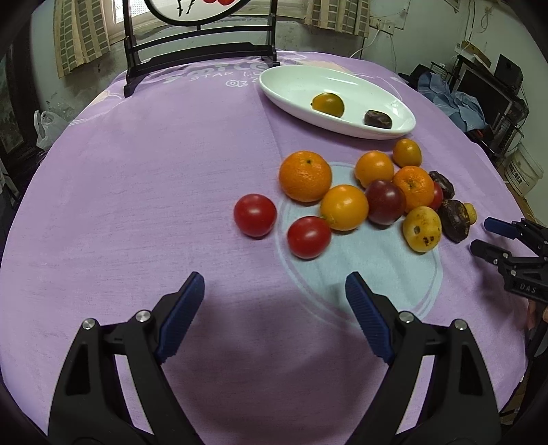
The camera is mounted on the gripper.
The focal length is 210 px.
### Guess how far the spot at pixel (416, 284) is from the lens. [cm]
13.7 cm

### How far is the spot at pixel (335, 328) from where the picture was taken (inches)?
4.7 in

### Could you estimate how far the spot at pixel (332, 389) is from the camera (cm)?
9.3 cm

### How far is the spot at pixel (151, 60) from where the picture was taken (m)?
0.336 m

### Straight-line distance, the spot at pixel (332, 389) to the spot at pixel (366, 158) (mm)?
188 mm

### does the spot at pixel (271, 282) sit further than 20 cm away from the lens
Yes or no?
No

